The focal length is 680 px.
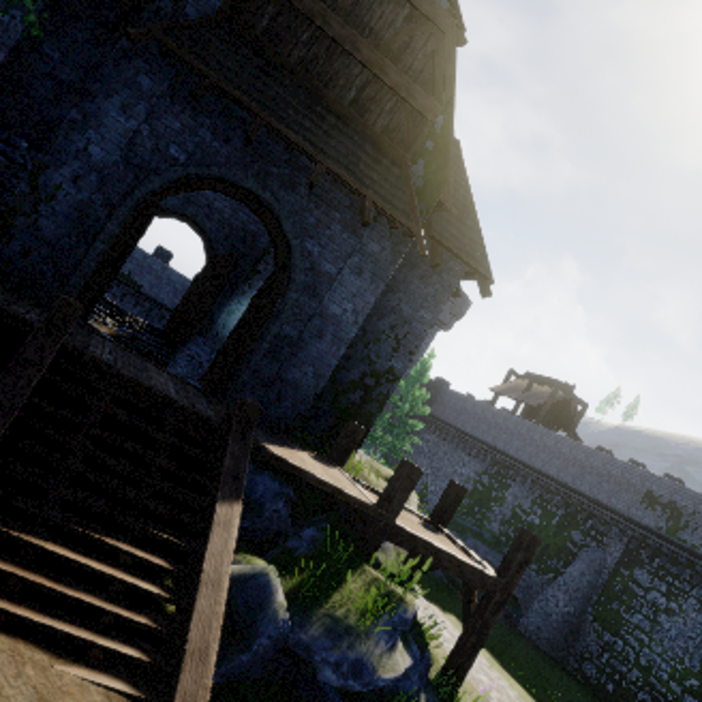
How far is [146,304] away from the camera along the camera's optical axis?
1972 inches

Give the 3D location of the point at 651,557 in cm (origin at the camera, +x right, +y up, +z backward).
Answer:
(1442, -980, -3190)

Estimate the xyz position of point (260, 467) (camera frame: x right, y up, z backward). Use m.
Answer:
(-1.50, -1.96, -11.81)

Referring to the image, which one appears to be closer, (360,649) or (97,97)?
(360,649)

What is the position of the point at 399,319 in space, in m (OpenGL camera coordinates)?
(1.29, 0.83, -17.50)

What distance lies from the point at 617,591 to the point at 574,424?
15246 millimetres

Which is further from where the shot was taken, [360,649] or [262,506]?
[262,506]

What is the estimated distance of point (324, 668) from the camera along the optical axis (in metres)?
8.89

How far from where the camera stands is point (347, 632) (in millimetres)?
9361

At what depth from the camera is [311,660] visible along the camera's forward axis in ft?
29.3

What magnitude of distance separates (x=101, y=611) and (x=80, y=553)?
72 cm

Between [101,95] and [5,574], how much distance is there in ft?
27.0

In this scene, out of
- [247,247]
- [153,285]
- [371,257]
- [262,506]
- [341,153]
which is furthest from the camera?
[153,285]

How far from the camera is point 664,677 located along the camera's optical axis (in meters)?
28.4

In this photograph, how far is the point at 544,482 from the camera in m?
40.3

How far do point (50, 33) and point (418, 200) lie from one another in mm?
8198

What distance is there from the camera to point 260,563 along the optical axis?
959cm

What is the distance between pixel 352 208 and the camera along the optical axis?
1361cm

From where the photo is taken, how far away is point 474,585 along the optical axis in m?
12.6

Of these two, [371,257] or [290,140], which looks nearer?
[290,140]

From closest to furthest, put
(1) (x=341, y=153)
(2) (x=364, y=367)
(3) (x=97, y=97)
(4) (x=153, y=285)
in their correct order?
(3) (x=97, y=97) < (1) (x=341, y=153) < (2) (x=364, y=367) < (4) (x=153, y=285)

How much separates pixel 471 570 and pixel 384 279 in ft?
19.3

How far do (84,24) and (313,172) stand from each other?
247 inches
